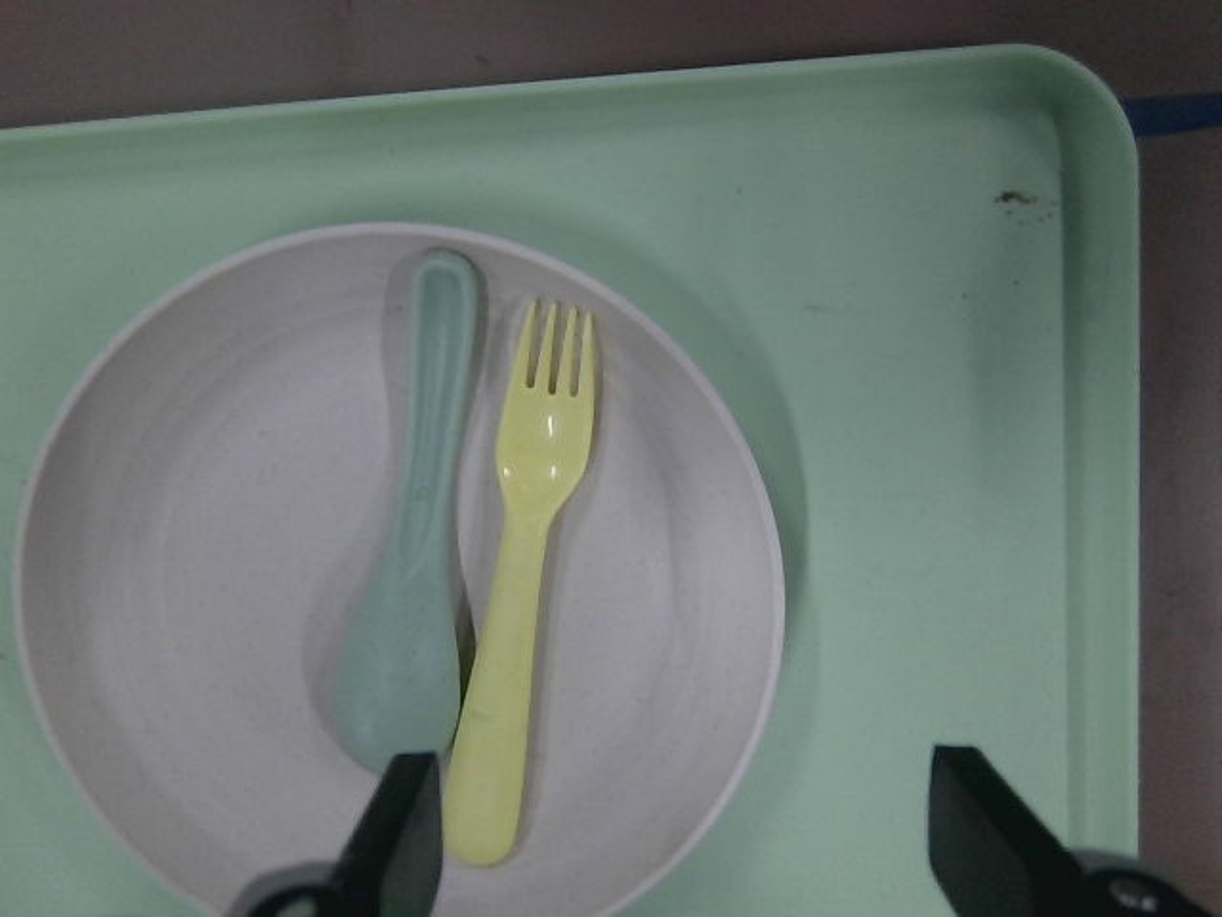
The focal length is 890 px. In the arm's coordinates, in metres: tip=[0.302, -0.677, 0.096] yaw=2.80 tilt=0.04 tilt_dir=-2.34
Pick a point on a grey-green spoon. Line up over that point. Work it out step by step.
Grey-green spoon: pixel (396, 679)
Spot straight below the gripper: (654, 642)
Offset right in the image ~ -0.073 m
Offset up in the image ~ -0.007 m
Image right, in the arm's axes = (cos(yaw), sin(yaw)) = (cos(2.80), sin(2.80)) = (-0.942, 0.335)
Image up, in the arm's axes = (-sin(yaw), cos(yaw)) = (-0.335, -0.942)
Move = offset right * image right + offset up * image up = -0.073 * (-0.942, 0.335) + (-0.007) * (-0.335, -0.942) = (0.071, -0.018) m
Goal = tip + move = (0.302, -0.677) + (0.071, -0.018) = (0.373, -0.695) m
Length of the move = sqrt(0.071**2 + (-0.018)**2) = 0.073 m
Already lined up (within 0.02 m)? 0.073 >= 0.02, so no
